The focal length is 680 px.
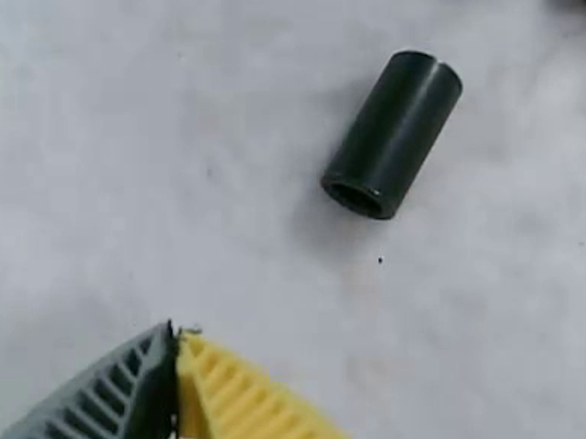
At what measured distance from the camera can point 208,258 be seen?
154 mm

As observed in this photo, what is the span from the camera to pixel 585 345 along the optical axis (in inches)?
6.12

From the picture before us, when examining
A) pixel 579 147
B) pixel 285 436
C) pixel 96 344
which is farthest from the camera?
pixel 579 147

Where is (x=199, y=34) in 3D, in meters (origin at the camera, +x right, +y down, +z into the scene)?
(-0.023, -0.046, 0.168)

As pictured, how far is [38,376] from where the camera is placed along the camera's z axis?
144 millimetres

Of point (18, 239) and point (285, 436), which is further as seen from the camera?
point (18, 239)

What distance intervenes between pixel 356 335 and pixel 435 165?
4.4 centimetres

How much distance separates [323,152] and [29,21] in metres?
0.08

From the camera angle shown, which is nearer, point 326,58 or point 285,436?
point 285,436

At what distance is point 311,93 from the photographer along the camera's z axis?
16.6cm

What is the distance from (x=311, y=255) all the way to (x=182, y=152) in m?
0.04

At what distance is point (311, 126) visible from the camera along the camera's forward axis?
164mm

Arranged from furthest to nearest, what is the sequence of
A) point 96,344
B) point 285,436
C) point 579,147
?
1. point 579,147
2. point 96,344
3. point 285,436

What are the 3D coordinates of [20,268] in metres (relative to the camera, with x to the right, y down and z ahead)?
(-0.062, 0.011, 0.150)

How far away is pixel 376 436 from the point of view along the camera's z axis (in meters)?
0.15

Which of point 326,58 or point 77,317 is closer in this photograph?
point 77,317

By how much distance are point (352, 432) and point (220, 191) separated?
0.199 feet

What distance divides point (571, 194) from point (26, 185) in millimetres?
126

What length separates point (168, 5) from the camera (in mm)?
169

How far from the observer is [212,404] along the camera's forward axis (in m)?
0.11

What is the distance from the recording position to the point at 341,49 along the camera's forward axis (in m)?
0.17

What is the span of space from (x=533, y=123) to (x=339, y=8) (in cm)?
5.4

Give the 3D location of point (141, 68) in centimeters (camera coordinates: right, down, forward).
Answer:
(-3.7, -3.7, 16.5)
